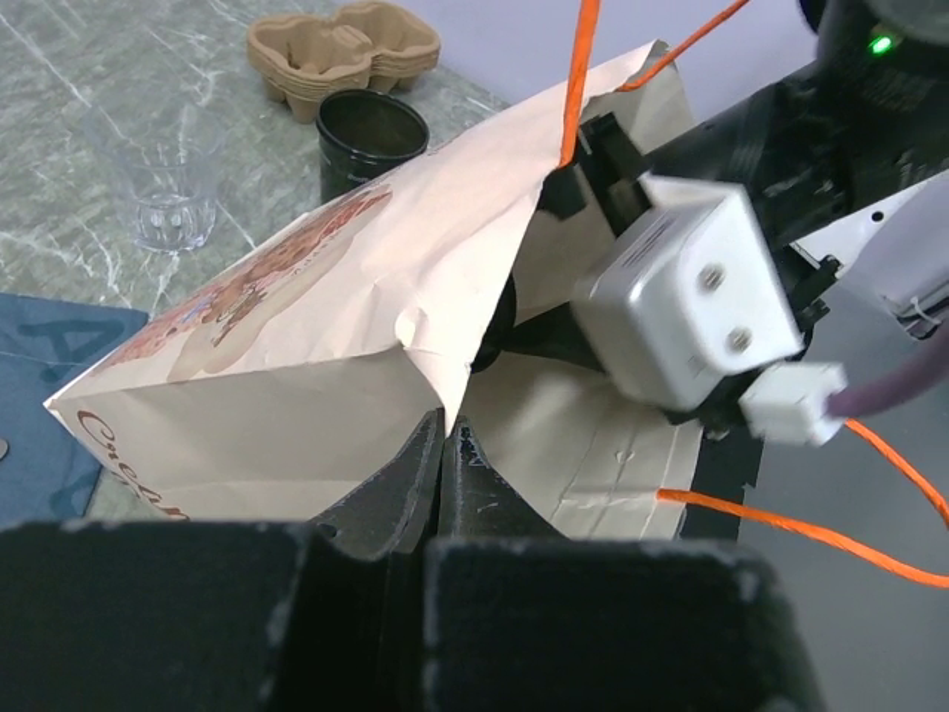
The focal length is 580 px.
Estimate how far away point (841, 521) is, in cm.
48.9
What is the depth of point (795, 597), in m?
0.43
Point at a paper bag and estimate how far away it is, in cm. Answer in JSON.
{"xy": [275, 389], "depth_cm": 17.6}
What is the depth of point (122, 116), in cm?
51.5
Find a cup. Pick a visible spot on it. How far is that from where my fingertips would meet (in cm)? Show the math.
Where the fingertips would meet: pixel (449, 428), depth ~ 14.9 cm
Cup: pixel (159, 141), depth ~ 51.1 cm
Forward = object depth - fingertip depth = 51.1 - 14.9 = 36.2 cm
Right of the fingertips ~ -27.2 cm
Down from the fingertips ~ -21.2 cm
Straight-line distance = sqrt(forward**2 + right**2 + down**2) = sqrt(36.2**2 + (-27.2)**2 + (-21.2)**2) = 50.0 cm
